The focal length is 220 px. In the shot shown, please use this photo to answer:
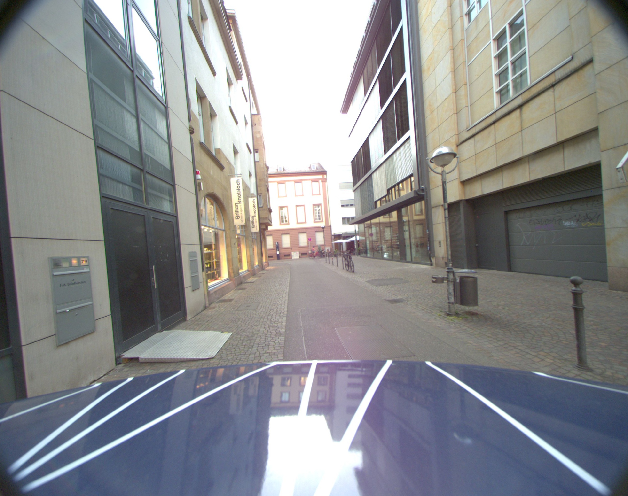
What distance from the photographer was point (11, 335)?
2011mm

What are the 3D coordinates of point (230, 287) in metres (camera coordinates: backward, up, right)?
(-9.06, -1.50, -3.49)

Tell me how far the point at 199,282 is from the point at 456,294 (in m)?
6.16

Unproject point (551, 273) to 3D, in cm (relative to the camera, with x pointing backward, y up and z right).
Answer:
(-697, -71, 748)

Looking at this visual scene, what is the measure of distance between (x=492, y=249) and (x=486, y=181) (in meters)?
2.70

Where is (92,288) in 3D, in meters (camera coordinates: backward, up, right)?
(-2.83, -0.48, -2.86)

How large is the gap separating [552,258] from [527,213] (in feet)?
5.45

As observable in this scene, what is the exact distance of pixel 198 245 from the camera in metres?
6.01

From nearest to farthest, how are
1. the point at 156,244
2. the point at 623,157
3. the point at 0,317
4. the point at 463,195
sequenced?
1. the point at 0,317
2. the point at 156,244
3. the point at 623,157
4. the point at 463,195

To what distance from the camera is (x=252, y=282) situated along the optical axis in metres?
11.5

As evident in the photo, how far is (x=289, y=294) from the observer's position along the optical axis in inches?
321

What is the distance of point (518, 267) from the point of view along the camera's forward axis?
26.2 ft

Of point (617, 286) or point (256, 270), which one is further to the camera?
point (256, 270)

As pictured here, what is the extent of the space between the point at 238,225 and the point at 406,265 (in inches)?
414

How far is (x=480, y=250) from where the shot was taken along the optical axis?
31.2ft

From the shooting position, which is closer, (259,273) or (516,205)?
(516,205)

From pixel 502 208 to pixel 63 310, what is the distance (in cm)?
1174

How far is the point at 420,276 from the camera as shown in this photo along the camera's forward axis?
1007cm

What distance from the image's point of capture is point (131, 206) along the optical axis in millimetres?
4564

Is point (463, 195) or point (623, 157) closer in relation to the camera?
point (623, 157)

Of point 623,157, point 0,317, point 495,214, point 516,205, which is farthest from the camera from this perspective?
point 495,214

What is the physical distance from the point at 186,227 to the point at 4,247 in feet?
11.4

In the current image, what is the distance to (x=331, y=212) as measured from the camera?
3580 centimetres
